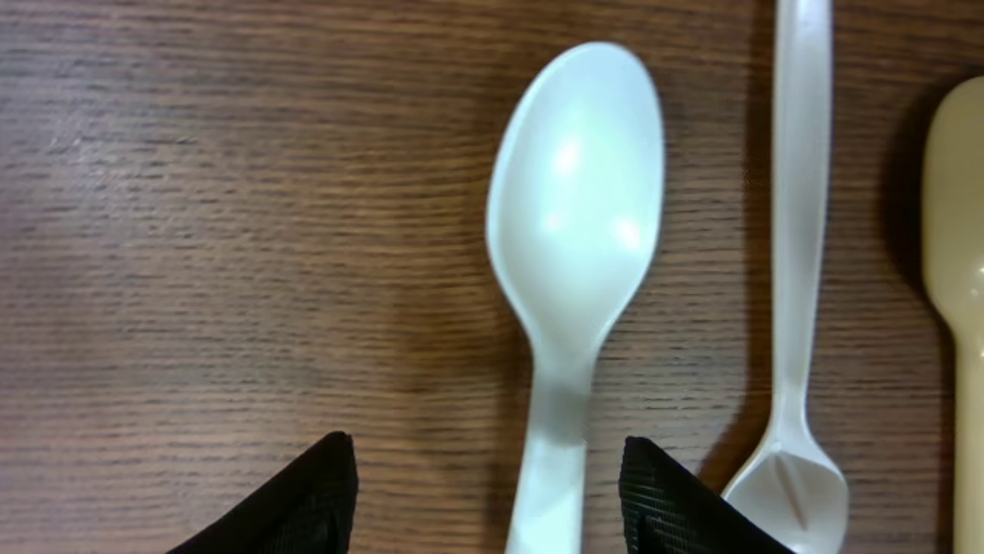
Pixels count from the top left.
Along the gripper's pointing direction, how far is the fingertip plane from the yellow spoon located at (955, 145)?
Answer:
about 2.8cm
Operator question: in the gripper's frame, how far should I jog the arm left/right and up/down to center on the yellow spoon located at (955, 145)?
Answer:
9.2cm to the right and 5.4cm up
